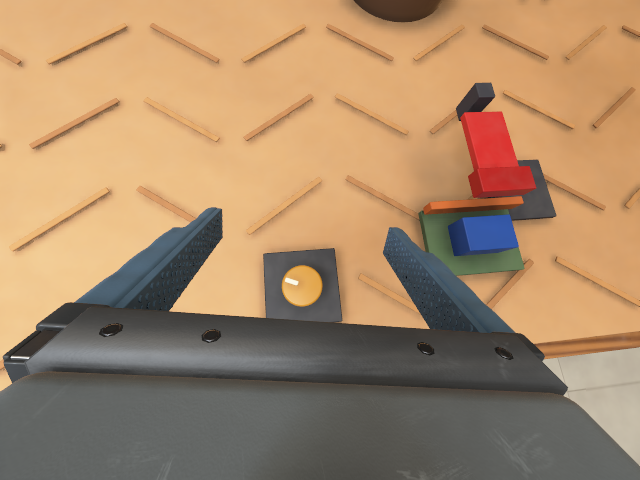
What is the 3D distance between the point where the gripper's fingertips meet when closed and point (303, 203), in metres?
0.319

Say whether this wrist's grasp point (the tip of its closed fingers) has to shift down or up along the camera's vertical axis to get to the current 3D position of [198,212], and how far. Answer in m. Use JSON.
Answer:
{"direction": "up", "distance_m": 0.046}

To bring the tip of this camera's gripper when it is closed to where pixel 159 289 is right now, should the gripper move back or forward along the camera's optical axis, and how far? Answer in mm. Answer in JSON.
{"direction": "back", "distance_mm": 96}

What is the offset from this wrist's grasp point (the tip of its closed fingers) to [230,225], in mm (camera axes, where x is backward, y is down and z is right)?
(-289, -21, -159)

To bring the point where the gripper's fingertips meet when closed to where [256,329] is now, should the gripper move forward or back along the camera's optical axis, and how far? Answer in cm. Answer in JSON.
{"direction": "back", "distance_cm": 13.6}

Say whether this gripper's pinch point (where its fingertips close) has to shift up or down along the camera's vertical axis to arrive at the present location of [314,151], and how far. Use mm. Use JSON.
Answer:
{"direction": "up", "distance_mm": 179}

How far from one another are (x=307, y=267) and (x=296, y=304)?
0.206ft

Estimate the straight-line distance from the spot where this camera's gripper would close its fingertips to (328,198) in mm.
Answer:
328

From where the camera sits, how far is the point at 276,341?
69 mm

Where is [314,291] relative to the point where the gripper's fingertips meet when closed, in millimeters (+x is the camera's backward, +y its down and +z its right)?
(-225, 91, 1)

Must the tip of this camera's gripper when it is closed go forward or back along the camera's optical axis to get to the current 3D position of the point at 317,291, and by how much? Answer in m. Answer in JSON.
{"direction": "forward", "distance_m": 0.225}

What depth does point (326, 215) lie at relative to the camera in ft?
1.694

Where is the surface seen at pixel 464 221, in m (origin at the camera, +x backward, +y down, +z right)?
(-0.455, -0.032, 0.250)

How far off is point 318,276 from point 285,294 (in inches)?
2.42

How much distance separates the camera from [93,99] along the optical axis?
542 mm

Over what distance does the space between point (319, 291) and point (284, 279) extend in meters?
0.061

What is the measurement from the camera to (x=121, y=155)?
51.6 centimetres

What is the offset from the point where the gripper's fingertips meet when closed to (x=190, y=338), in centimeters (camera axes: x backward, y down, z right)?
(14.2, 3.1, -2.2)

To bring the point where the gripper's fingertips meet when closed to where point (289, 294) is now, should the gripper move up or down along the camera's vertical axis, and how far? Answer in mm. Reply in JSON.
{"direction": "down", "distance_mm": 95}

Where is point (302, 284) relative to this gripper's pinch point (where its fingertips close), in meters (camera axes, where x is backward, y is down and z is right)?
(-0.226, 0.080, -0.018)
